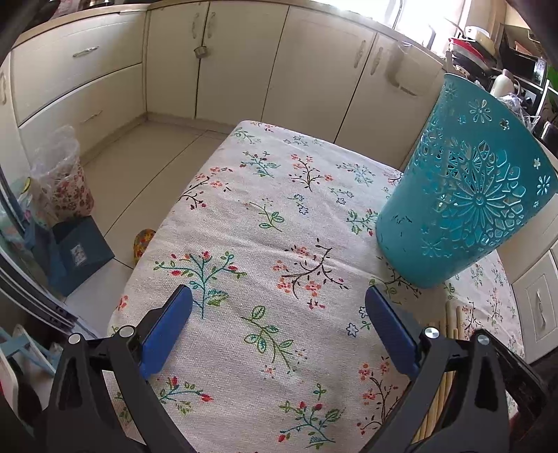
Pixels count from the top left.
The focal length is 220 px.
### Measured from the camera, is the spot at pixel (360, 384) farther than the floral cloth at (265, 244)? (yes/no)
No.

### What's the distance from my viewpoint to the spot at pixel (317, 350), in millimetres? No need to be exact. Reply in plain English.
The distance between the lens and the spot at pixel (317, 350) is 111 millimeters.

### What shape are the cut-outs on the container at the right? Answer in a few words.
Flower and petal shapes

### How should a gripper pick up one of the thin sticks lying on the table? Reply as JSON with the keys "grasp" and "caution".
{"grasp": "Close the fingers gently across the narrow width of one stick, near its middle.", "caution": "Avoid pinching the neighbouring sticks or pulling up the cloth beneath."}

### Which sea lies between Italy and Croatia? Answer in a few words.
The Adriatic Sea

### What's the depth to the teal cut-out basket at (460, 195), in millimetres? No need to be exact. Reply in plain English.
Seen from the camera, the teal cut-out basket at (460, 195) lies at a depth of 98 millimeters.

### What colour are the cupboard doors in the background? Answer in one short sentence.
The cupboard doors are cream or off-white.

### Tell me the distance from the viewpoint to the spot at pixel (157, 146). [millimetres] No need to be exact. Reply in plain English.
The spot at pixel (157, 146) sits 886 millimeters from the camera.

